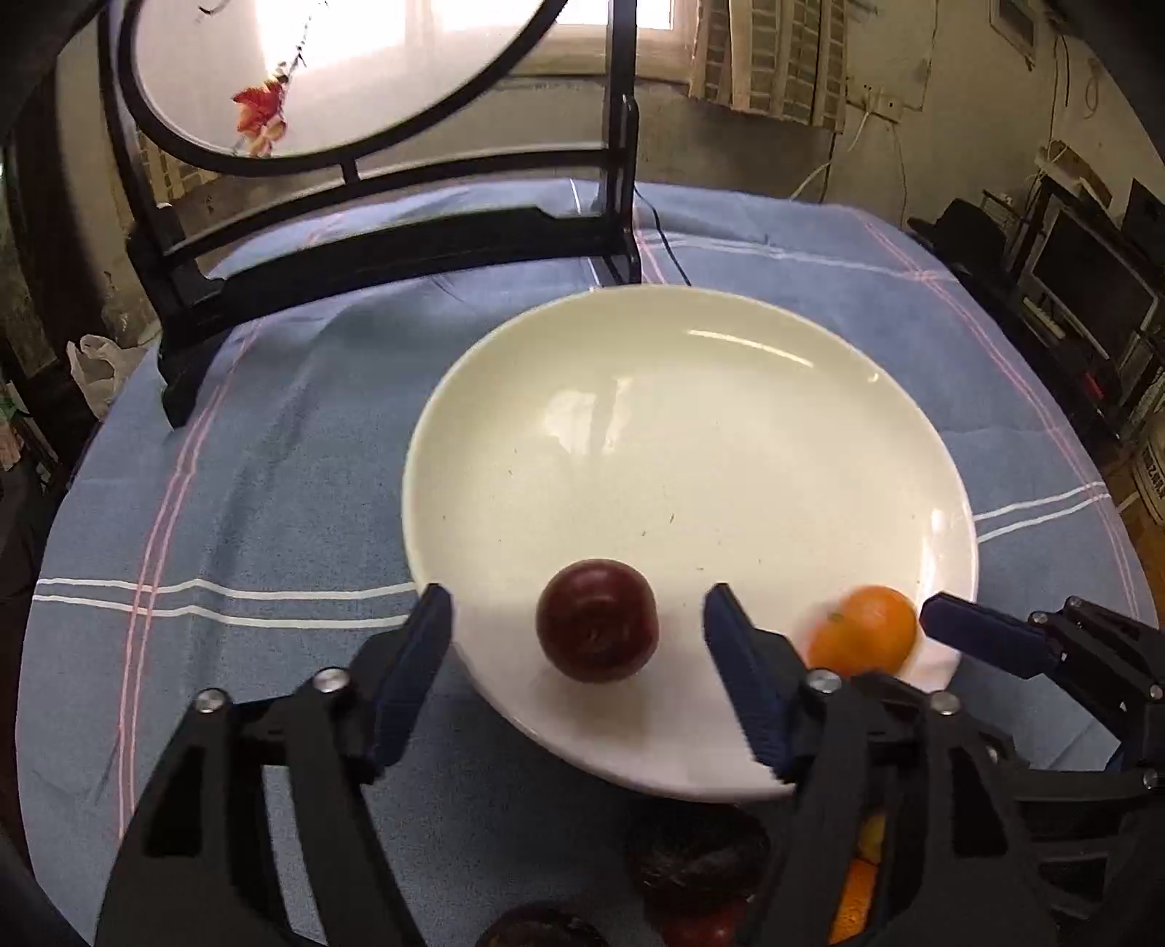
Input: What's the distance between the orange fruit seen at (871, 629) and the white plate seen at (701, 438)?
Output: Roughly 4.8 inches
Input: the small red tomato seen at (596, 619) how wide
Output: Roughly 1.4 inches
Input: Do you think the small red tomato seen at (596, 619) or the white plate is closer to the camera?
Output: The small red tomato
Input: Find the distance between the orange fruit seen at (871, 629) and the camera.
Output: Roughly 4.5 inches
